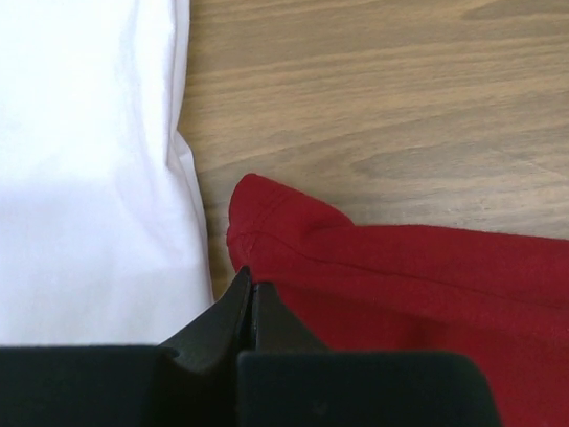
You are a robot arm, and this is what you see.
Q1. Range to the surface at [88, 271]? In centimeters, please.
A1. 17.5 cm

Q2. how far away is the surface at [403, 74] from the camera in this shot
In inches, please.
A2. 8.1 in

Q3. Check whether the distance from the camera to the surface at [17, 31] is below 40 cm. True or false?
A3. True

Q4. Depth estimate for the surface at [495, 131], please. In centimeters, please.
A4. 20.4 cm

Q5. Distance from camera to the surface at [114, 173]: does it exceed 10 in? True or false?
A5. False

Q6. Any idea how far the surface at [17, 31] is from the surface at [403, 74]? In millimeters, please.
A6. 177 mm

